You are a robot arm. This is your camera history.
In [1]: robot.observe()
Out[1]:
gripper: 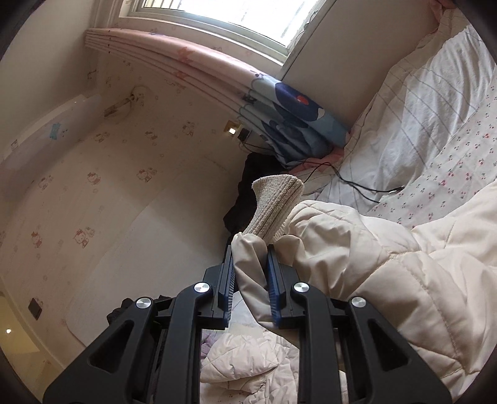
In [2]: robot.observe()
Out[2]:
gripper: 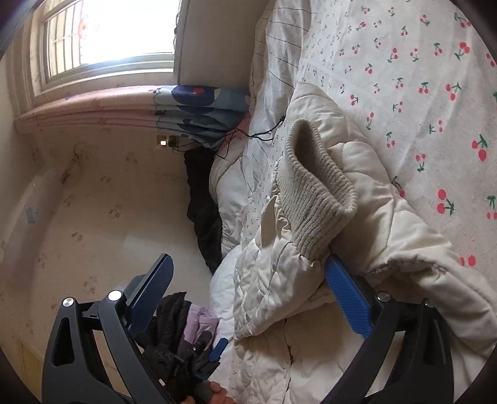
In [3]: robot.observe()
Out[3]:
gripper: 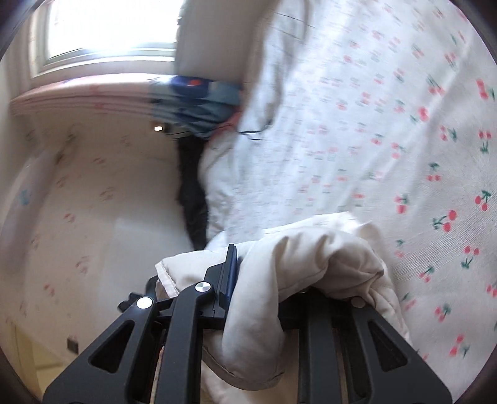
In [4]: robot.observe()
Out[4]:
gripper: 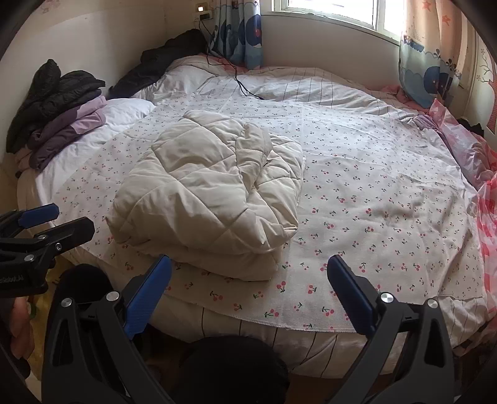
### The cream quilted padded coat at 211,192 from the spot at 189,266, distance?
approx. 4.8 inches

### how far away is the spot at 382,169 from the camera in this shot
approx. 16.1 inches

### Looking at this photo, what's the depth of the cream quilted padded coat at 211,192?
approx. 8.5 inches

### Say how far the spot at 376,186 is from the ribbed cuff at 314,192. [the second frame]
approx. 1.9 inches

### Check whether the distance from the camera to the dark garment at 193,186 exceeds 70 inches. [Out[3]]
no

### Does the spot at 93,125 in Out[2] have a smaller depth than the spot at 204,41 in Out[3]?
no

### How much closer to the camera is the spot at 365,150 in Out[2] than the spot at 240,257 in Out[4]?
4.4 inches

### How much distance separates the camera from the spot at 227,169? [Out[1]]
approx. 49.3 inches

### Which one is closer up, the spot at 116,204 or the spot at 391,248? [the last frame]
the spot at 116,204

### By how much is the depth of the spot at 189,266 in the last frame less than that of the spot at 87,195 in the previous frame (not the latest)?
30.4 inches

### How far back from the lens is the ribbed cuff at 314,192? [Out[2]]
approx. 4.0 inches

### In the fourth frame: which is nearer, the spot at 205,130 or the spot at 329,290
the spot at 329,290

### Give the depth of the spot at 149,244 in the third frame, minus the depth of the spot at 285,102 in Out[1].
13.8 inches

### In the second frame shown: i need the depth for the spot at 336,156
approx. 5.1 inches

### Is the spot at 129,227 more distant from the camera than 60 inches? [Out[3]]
no

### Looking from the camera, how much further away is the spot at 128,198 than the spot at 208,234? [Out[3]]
approx. 8.7 inches

